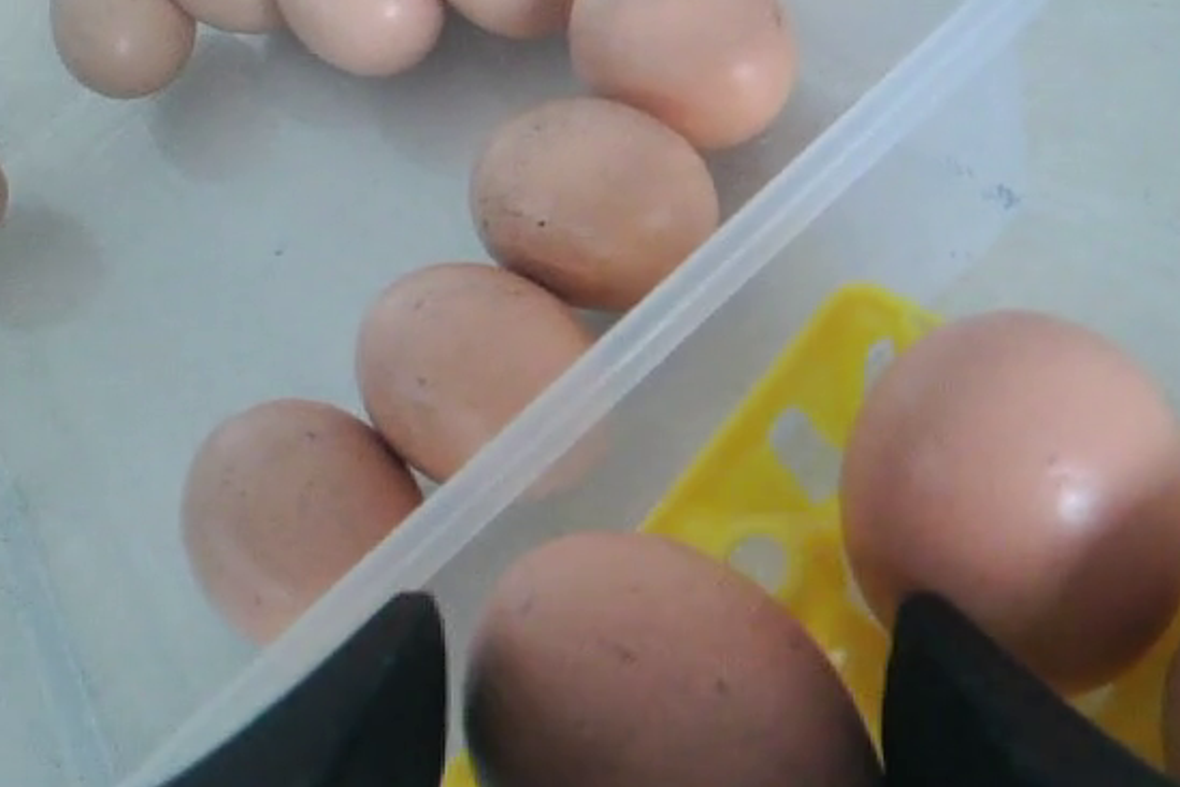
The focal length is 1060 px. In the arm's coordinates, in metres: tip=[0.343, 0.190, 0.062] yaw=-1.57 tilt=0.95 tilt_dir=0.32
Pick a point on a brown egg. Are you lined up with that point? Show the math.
Brown egg: pixel (669, 742)
Spot straight below the gripper: (671, 667)
Error right in the image ≈ 0.007 m
Error up in the image ≈ -0.012 m
Image right, in the arm's axes = (cos(yaw), sin(yaw)) = (cos(-1.57), sin(-1.57)) = (0.001, -1.000)
Image up, in the arm's axes = (-sin(yaw), cos(yaw)) = (1.000, 0.001)
Move = error right × image right + error up × image up = 0.007 × (0.001, -1.000) + (-0.012) × (1.000, 0.001) = (-0.012, -0.007) m
Goal = tip + move = (0.343, 0.190) + (-0.012, -0.007) = (0.331, 0.183) m
Distance to move = √((-0.012)² + (-0.007)²) = 0.014 m
Lined up (within 0.02 m)? 0.014 < 0.02, so yes
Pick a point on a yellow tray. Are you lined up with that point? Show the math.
Yellow tray: pixel (787, 452)
Spot straight below the gripper: (671, 667)
Error right in the image ≈ 0.003 m
Error up in the image ≈ 0.045 m
Image right, in the arm's axes = (cos(yaw), sin(yaw)) = (cos(-1.57), sin(-1.57)) = (0.001, -1.000)
Image up, in the arm's axes = (-sin(yaw), cos(yaw)) = (1.000, 0.001)
Move = error right × image right + error up × image up = 0.003 × (0.001, -1.000) + 0.045 × (1.000, 0.001) = (0.045, -0.003) m
Goal = tip + move = (0.343, 0.190) + (0.045, -0.003) = (0.388, 0.187) m
Distance to move = √(0.045² + (-0.003)²) = 0.045 m
Lined up (within 0.02 m)? 0.045 ≥ 0.02, so no
